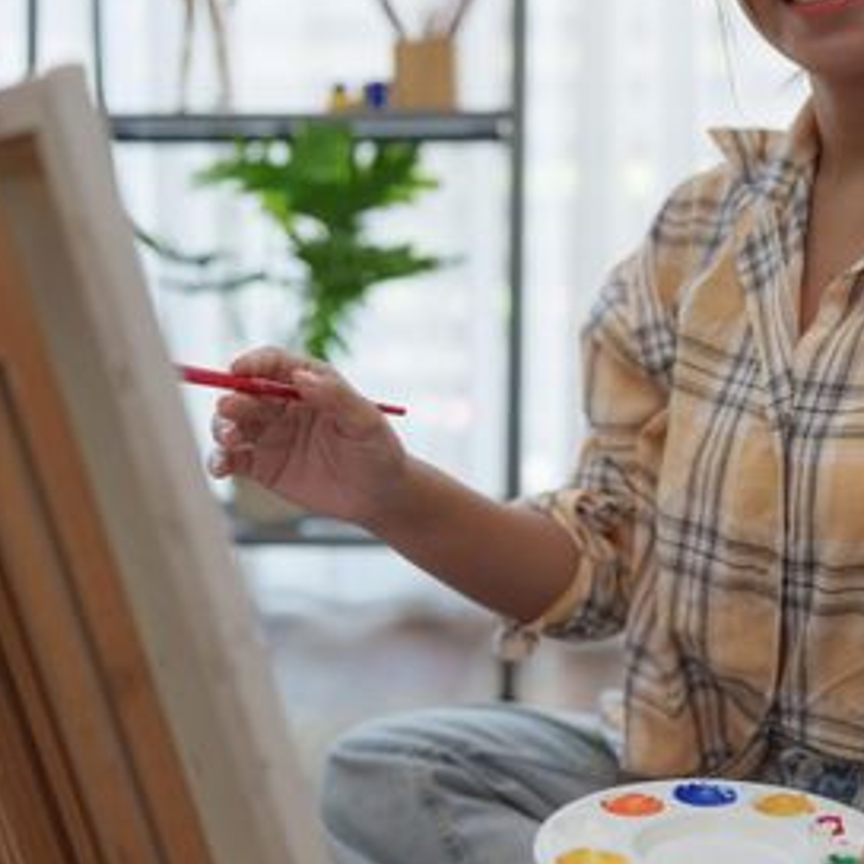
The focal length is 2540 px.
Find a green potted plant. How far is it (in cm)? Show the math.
Position in the image: (316, 239)
Endpoints: (255, 522), (344, 122)
Span in the image = √((344 − 255)² + (522 − 122)²) = 410 px
Actual span ≈ 38.3 cm
Depth = focal length × actual span / span in the image = 2540 × 38.3 / 410 = 237.3 cm
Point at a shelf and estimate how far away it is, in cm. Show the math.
Position in the image: (303, 119)
Endpoints: (112, 125), (513, 125)
Span in the image = 513 − 112 = 401 px
Actual span ≈ 39.8 cm
Depth = focal length × actual span / span in the image = 2540 × 39.8 / 401 = 252.1 cm
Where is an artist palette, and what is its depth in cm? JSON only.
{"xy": [716, 859], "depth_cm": 120.4}
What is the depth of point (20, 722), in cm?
114.6
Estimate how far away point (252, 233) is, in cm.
270.8
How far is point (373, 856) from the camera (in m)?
1.59
